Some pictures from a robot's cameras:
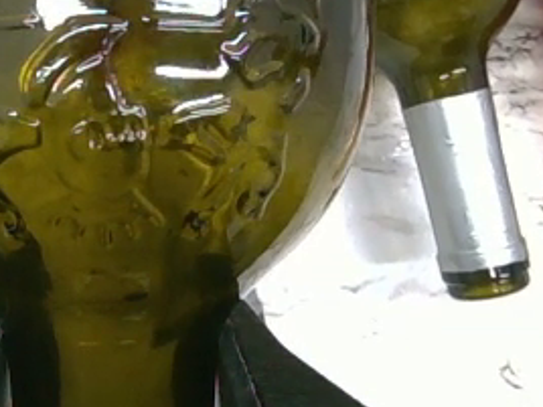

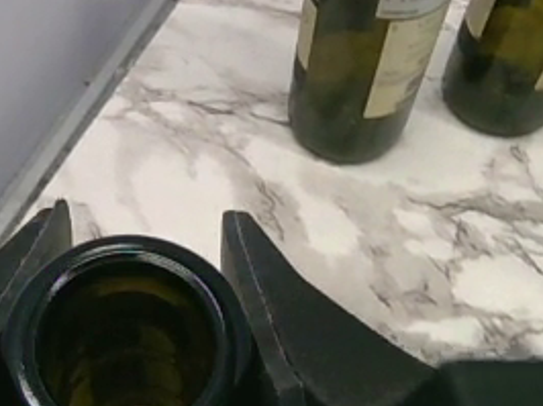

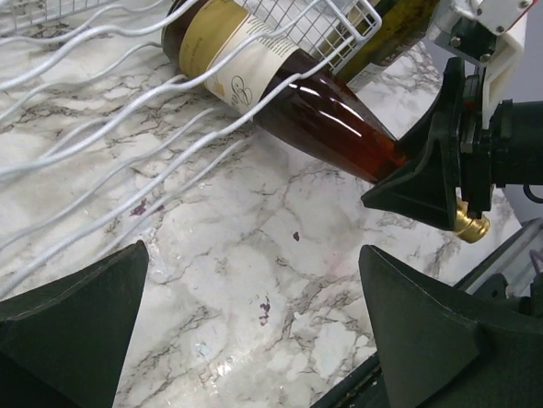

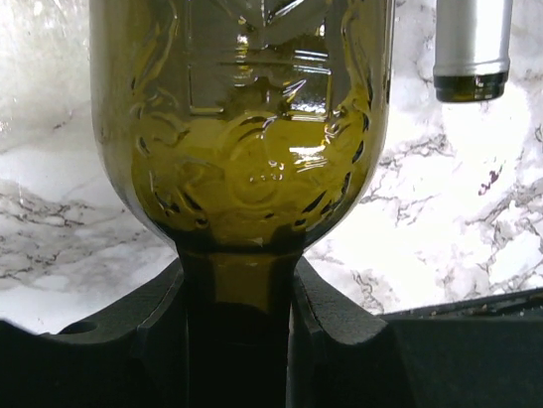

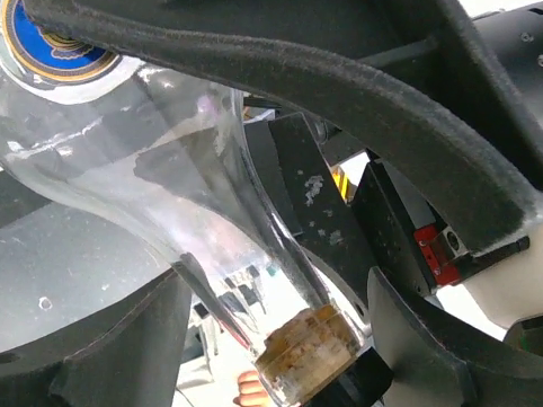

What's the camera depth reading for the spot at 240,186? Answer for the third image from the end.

14 inches from the camera.

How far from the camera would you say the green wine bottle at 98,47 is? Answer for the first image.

3 inches, roughly.

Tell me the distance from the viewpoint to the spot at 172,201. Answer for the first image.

About 4 inches.

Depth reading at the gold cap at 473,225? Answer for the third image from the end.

11 inches or so.

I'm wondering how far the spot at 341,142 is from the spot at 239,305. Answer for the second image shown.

Close to 15 inches.

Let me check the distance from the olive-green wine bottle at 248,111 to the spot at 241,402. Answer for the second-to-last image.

3 inches

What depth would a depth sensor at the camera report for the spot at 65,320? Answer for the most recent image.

20 inches from the camera.

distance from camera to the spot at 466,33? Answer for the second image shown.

It's roughly 19 inches from the lens.

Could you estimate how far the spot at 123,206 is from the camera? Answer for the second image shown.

The depth is 19 inches.

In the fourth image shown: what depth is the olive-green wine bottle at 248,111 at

Roughly 3 inches.

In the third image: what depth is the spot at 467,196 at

Maybe 10 inches.

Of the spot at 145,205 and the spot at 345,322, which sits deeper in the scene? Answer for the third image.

the spot at 345,322

